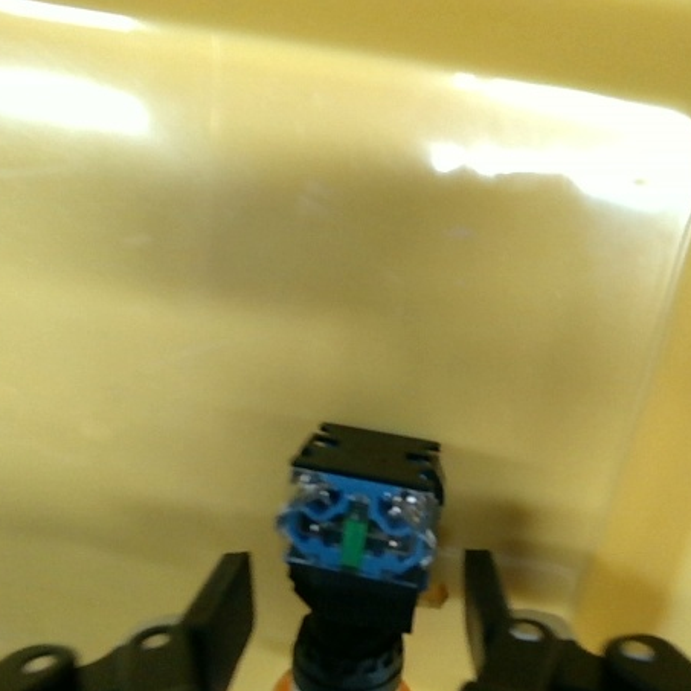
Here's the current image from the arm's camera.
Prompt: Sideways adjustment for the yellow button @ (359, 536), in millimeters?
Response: 2 right

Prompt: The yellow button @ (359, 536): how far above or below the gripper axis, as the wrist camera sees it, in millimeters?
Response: 25 up

